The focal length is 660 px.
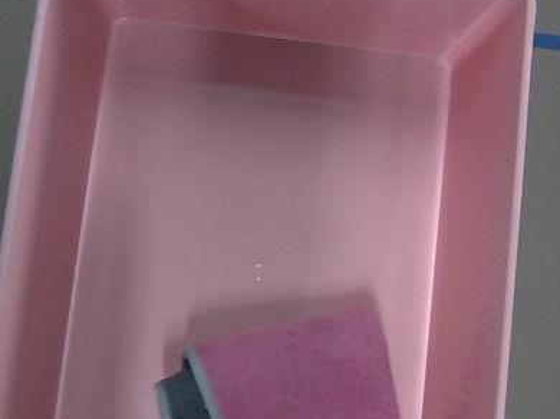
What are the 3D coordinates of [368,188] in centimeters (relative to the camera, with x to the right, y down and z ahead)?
(5.7, -1.3, 42.4)

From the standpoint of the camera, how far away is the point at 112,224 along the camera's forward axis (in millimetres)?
414

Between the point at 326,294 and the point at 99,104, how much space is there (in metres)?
0.186

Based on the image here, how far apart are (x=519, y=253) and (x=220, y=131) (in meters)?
0.209

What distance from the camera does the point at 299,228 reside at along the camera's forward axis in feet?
1.376

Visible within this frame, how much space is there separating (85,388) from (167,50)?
0.706ft

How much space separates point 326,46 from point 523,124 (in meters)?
0.150

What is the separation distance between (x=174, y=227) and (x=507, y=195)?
200mm

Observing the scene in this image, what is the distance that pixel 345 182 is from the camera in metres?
0.424

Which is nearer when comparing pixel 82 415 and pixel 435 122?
pixel 82 415

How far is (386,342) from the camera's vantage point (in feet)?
1.363

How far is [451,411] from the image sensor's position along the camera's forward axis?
371 millimetres

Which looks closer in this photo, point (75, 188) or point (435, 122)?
point (75, 188)

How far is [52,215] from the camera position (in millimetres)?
362

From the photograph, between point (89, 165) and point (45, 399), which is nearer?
point (45, 399)

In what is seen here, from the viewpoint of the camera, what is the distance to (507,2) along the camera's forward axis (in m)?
0.352

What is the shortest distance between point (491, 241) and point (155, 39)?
0.795 ft

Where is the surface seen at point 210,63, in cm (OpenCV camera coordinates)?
(-4.4, -9.3, 42.7)

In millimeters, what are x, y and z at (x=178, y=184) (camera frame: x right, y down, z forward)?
(-63, -16, 419)

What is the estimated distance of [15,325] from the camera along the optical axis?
32.9cm

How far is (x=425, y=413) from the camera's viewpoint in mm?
407
